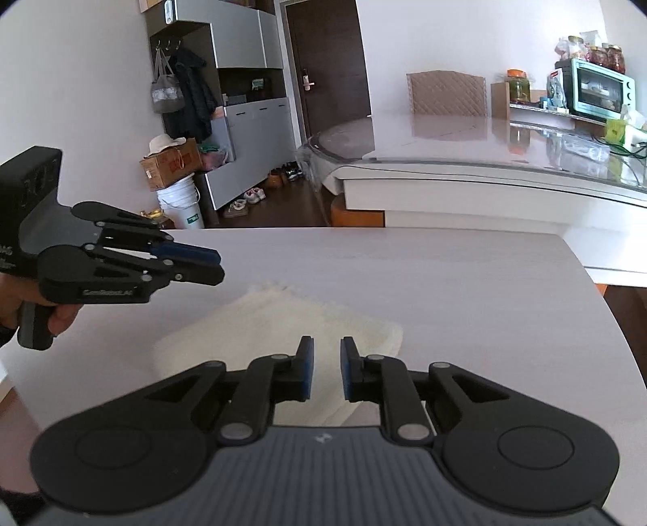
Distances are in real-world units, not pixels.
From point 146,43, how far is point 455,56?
2.20 m

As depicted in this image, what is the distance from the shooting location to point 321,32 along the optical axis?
2520mm

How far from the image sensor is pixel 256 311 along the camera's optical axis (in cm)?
25.8

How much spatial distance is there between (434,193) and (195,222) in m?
2.09

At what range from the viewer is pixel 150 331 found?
0.831 ft

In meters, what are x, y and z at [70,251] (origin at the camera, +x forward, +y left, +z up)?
(0.152, 0.174, 0.015)

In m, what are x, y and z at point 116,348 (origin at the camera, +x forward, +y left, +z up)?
(0.238, 0.204, -0.073)

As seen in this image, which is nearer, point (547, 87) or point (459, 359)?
point (459, 359)

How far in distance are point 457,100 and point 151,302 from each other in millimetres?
1586

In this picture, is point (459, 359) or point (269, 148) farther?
point (269, 148)

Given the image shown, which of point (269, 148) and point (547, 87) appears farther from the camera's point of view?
point (269, 148)

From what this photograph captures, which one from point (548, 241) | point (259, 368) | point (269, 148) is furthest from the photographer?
point (269, 148)

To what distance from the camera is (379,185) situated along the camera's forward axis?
34.2cm

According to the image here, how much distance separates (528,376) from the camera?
160 mm

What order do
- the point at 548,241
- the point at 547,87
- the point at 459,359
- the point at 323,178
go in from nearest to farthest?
the point at 459,359, the point at 548,241, the point at 323,178, the point at 547,87

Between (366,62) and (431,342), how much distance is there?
70.51 inches

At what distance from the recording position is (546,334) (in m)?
0.18

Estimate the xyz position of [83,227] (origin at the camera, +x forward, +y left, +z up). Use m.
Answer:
(0.180, 0.192, 0.037)

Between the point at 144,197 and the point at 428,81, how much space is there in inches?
78.66

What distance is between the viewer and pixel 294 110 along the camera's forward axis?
3069 millimetres

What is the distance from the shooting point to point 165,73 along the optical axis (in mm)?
1714

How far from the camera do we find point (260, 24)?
222.0 cm

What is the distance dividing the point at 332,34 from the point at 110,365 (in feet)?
11.57
